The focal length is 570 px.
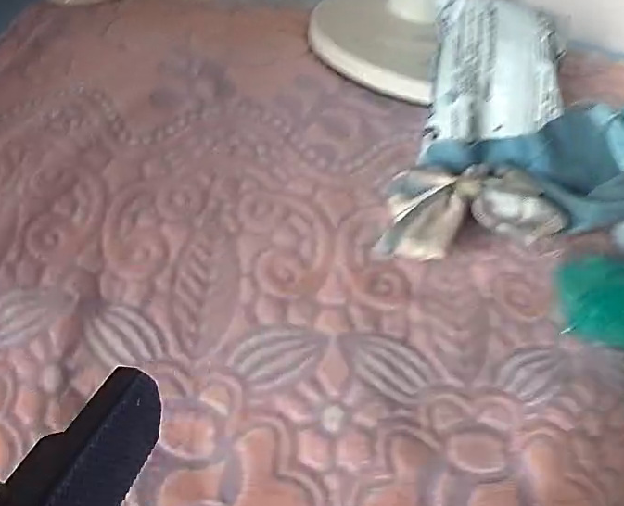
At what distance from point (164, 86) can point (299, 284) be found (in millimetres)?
144

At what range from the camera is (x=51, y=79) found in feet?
0.950

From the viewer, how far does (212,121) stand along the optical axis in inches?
11.05

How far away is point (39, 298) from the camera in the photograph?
20.1 centimetres

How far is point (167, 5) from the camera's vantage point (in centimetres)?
36.9

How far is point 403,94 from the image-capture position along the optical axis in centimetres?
30.1

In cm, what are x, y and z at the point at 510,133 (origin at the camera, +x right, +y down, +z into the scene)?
(9.9, -5.9, 26.8)

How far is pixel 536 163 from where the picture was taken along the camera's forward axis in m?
0.251

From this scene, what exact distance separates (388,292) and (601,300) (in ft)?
0.284

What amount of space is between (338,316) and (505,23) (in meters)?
0.178

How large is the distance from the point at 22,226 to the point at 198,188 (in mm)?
81

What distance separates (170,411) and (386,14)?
294mm

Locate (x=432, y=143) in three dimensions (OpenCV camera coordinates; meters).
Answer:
(0.056, -0.052, 0.260)

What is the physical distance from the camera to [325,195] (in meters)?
0.256

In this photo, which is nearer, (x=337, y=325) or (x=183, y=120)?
(x=337, y=325)

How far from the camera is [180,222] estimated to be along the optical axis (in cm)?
23.6

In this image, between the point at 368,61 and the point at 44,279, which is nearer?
the point at 44,279

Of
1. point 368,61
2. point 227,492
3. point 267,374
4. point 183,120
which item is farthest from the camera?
point 368,61

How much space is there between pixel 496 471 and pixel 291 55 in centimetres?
25.6

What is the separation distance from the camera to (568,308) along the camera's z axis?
214 mm

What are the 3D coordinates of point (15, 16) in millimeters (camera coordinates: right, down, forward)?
(-227, -168, 357)

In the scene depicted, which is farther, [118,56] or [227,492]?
[118,56]

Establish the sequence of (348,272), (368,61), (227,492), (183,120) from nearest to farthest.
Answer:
(227,492) → (348,272) → (183,120) → (368,61)
